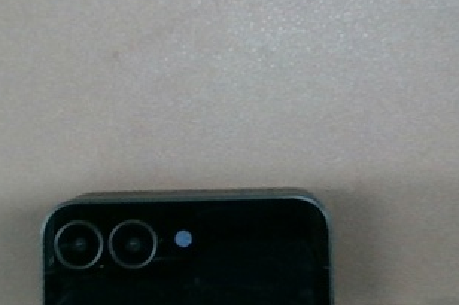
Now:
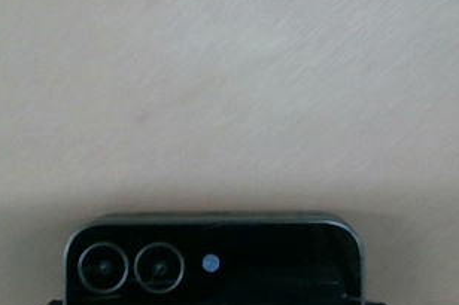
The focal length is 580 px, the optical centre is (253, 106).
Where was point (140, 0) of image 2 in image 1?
out of view
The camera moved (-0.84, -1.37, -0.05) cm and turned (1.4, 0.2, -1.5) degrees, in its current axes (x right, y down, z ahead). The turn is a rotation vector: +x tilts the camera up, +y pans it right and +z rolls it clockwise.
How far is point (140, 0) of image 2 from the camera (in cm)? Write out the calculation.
Match in image 1: out of view, so can't triangulate
Depth ≈ 15.7 cm
